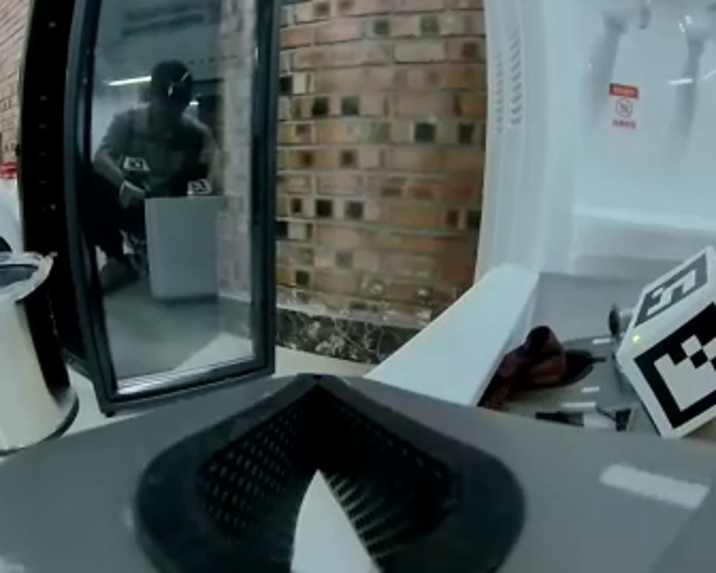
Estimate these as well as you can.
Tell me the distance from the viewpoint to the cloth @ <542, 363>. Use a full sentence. Relative to the camera, the cloth @ <542, 363> sits at a depth of 232 millimeters.
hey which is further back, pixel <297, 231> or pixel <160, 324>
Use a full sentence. Looking at pixel <297, 231> and pixel <160, 324>, the one further back is pixel <297, 231>.
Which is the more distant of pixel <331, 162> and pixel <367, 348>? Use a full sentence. In this photo, of pixel <331, 162> and pixel <367, 348>, the more distant one is pixel <367, 348>.
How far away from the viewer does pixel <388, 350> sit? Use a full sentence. Measured from the camera, pixel <388, 350> is 813 millimeters away.
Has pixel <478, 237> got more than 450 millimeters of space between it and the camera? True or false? True
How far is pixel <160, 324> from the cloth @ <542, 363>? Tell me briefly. Straight-line distance, pixel <160, 324> to the cloth @ <542, 363>: 613 millimeters.
